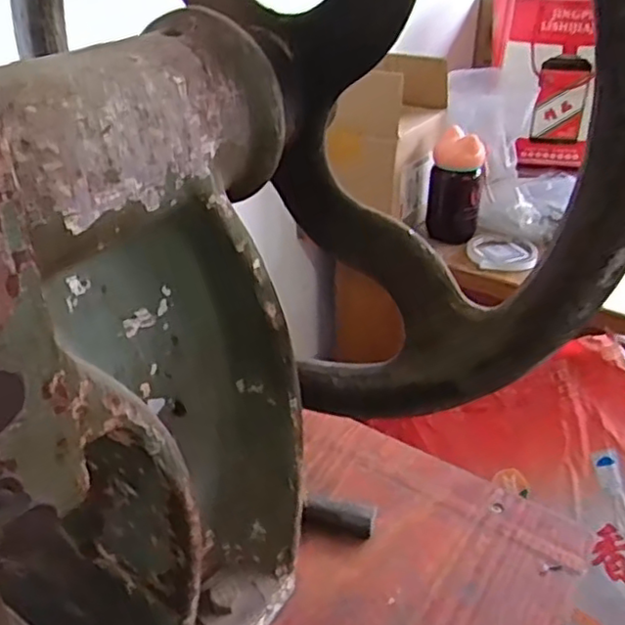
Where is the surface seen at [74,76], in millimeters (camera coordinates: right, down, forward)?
(-91, -90, 251)

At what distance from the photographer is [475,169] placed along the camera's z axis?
88.4 cm

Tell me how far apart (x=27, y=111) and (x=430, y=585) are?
40.2 centimetres

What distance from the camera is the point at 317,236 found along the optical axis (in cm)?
40.1

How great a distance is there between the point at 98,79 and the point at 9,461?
0.485ft

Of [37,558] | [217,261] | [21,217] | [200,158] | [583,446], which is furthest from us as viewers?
[583,446]

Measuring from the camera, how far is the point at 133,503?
0.338 m

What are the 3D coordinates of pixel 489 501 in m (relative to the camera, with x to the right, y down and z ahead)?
(0.142, 0.151, 0.542)

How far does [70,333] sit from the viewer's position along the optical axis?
0.301m

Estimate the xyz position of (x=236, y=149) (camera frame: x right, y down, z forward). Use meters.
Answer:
(-0.036, -0.077, 0.312)

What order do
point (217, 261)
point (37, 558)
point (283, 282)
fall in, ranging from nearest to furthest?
point (217, 261) < point (37, 558) < point (283, 282)

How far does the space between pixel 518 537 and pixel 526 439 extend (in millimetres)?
294

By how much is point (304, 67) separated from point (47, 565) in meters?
0.315

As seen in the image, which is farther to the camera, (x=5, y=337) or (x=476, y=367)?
(x=476, y=367)

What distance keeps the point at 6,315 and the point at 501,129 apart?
99.2 centimetres

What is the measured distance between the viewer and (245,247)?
13.02 inches

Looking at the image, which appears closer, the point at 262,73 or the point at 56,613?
the point at 262,73

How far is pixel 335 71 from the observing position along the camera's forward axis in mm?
340

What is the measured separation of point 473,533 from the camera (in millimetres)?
513

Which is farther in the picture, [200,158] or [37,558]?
[37,558]

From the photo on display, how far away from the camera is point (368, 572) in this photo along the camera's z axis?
479 millimetres

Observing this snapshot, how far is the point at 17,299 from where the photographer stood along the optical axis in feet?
0.585

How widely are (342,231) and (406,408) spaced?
4.54 inches
